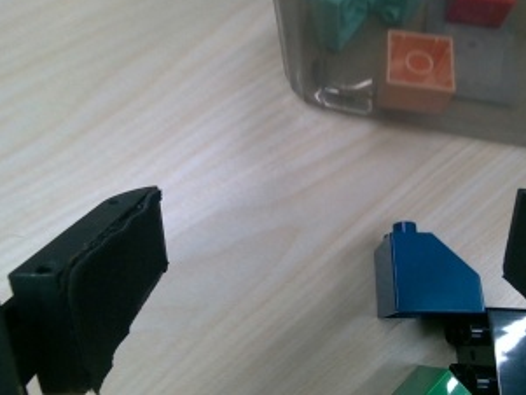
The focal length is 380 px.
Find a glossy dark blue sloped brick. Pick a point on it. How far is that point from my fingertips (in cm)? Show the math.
Where the fingertips would meet: pixel (332, 210), depth ≈ 11.4 cm
Glossy dark blue sloped brick: pixel (427, 282), depth ≈ 13.6 cm
Forward = object depth − fingertip depth = 13.6 − 11.4 = 2.2 cm
Right of the fingertips ≈ 3.6 cm
Down from the fingertips ≈ 2.7 cm
Straight-line distance = √(forward² + right² + down²) = √(2.2² + 3.6² + 2.7²) = 5.0 cm
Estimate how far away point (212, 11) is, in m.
0.229
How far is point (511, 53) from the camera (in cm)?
21.5
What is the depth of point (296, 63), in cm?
18.2
